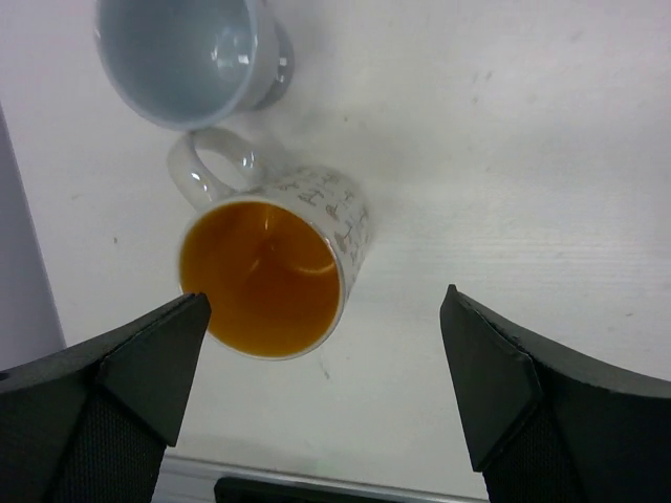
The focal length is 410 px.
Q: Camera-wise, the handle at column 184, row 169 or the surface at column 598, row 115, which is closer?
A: The handle at column 184, row 169.
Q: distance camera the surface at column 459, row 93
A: 26.1 cm.
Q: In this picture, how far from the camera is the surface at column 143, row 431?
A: 10.2 cm.
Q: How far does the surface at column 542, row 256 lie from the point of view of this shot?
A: 28.3 cm.
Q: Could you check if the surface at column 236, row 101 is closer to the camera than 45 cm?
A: Yep.
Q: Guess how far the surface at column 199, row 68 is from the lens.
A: 23.9 cm.
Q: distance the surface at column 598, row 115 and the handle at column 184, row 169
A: 24.5 cm.
